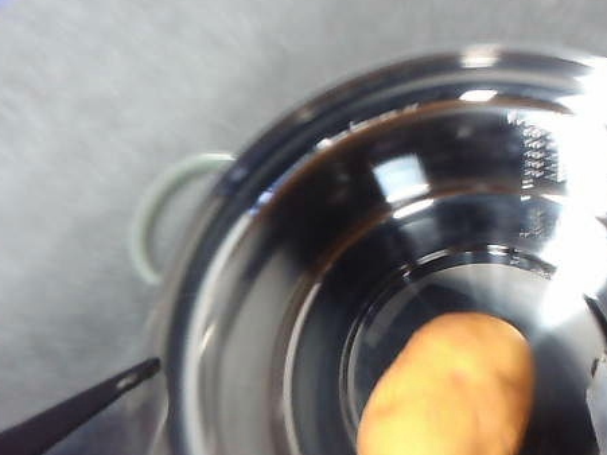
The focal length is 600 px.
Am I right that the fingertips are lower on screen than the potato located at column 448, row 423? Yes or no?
No.
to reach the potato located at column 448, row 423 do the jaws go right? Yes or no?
Yes.
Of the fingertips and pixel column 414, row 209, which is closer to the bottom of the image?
The fingertips.
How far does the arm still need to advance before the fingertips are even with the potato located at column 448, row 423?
0.070 m.
